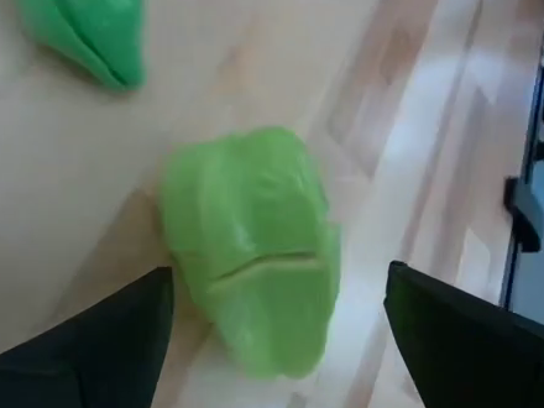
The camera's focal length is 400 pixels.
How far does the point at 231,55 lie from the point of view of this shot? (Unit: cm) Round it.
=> 15 cm
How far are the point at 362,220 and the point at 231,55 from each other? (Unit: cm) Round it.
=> 9 cm
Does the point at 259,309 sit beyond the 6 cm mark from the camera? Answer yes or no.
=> yes
